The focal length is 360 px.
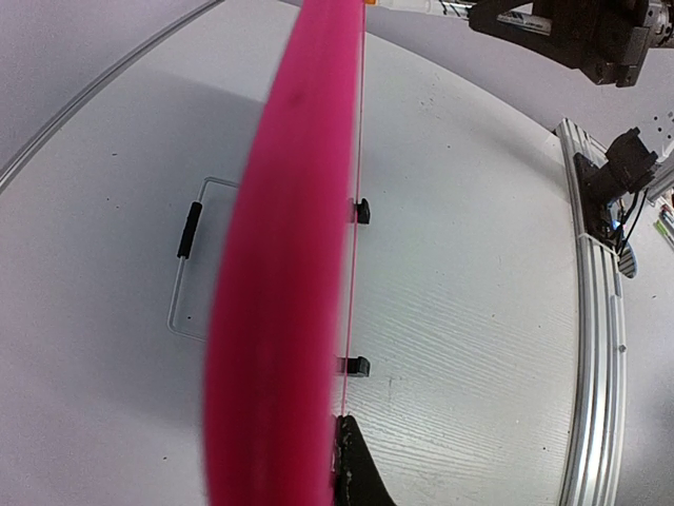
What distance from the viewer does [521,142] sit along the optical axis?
0.537 meters

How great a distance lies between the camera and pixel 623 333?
38.4cm

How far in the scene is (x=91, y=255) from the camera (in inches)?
11.25

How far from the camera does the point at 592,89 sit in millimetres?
518

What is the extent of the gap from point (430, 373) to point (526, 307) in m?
0.159

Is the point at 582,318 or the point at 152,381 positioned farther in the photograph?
the point at 582,318

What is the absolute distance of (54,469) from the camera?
192 millimetres

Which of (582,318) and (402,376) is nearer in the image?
(402,376)

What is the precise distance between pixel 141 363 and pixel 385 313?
22.3 cm

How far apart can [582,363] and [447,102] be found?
435 millimetres

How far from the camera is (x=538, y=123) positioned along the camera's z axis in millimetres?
629

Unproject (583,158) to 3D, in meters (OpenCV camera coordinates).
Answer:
(0.489, -0.168, 0.551)

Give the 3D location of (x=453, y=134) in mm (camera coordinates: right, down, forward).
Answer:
(185, -165, 490)

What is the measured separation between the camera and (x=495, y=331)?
34.9 centimetres

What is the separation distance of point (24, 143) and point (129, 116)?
0.477ft

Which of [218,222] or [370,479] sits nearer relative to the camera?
[370,479]

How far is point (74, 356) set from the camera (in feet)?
0.793

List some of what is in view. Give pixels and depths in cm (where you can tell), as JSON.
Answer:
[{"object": "table", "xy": [463, 316], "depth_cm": 34.9}, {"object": "whiteboard", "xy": [284, 264]}]
